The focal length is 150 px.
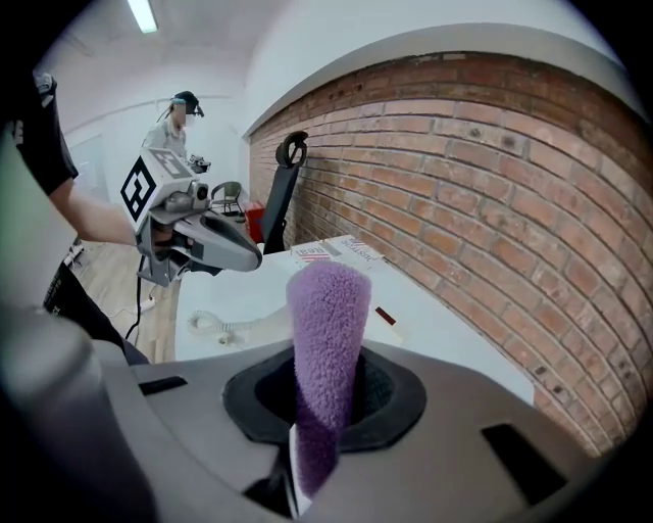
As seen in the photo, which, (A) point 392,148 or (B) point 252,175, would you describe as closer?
(A) point 392,148

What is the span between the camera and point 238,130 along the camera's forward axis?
1.861 m

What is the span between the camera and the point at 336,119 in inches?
22.07

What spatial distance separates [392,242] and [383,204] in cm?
13.4

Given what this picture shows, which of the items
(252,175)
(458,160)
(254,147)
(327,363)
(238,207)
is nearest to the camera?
(327,363)

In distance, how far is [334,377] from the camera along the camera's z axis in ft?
0.193

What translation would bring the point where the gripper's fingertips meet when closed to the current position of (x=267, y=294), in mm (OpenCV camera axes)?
(-130, 24, 224)

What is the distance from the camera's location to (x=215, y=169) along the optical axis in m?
2.075

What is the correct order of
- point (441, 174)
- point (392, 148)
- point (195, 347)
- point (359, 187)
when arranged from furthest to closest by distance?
point (359, 187) > point (392, 148) > point (441, 174) > point (195, 347)

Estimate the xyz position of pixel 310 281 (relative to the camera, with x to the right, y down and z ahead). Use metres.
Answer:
(-0.009, 0.010, 0.074)

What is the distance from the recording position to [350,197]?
0.614m

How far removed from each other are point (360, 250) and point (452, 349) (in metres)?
0.376

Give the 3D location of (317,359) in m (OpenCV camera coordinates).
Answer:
(-0.005, 0.043, 0.060)

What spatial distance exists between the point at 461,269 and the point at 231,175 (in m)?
3.254

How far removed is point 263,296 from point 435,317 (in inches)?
16.90

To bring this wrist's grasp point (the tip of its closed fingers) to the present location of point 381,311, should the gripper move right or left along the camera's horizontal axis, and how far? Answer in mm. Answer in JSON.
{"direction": "right", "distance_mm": 96}

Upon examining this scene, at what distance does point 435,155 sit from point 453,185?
97mm

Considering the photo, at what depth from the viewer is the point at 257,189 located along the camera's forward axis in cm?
193.2

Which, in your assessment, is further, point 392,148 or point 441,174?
point 392,148

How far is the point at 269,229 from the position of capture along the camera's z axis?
0.682m

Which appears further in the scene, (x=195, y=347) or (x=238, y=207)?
(x=238, y=207)

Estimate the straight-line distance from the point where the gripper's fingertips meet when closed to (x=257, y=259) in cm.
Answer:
11.5

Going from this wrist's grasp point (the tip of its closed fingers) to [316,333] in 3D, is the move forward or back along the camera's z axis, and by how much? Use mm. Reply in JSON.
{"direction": "back", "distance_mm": 41}

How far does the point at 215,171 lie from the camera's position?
6.870 feet

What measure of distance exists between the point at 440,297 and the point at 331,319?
1.549 ft

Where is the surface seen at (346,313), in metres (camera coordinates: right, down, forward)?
(0.008, 0.024, 0.069)

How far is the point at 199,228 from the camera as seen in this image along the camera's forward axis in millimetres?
138
